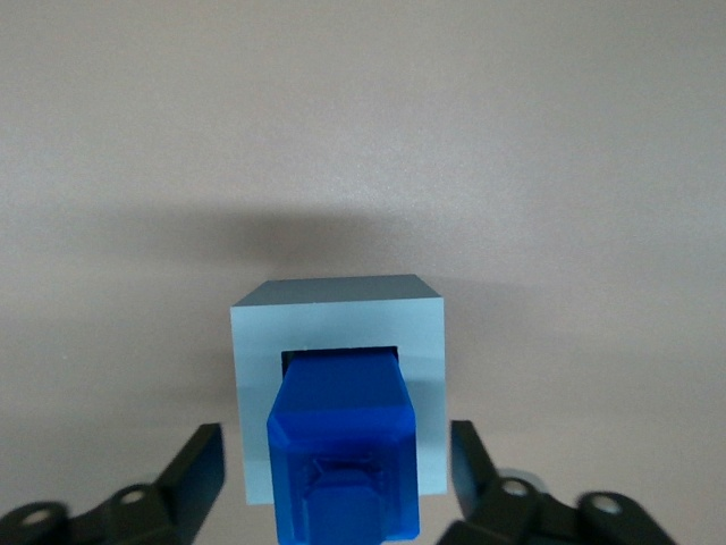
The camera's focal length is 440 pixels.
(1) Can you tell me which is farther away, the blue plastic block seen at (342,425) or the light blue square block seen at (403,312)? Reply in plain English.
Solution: The farther one is the light blue square block.
